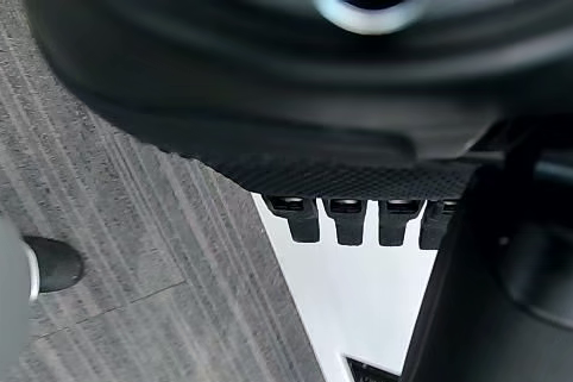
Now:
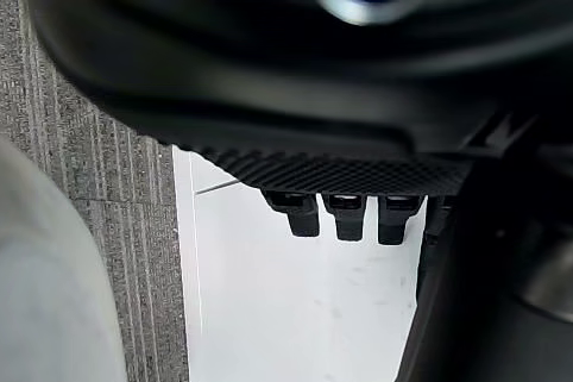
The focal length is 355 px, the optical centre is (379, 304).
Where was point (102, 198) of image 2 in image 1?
hidden
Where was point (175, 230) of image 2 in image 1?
hidden
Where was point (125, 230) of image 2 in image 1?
hidden
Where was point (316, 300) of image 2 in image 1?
hidden
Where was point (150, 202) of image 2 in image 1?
hidden
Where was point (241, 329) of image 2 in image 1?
hidden
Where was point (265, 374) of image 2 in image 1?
hidden
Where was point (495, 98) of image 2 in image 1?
on the gripper
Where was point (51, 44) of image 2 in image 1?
on the gripper
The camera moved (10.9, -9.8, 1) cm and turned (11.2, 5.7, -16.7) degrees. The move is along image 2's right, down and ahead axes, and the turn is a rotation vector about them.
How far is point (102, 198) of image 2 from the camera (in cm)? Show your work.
In image 1: hidden, so can't triangulate
Estimated depth ≈ 54.8 cm
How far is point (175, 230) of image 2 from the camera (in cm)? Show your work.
In image 1: hidden, so can't triangulate
Estimated depth ≈ 62.2 cm
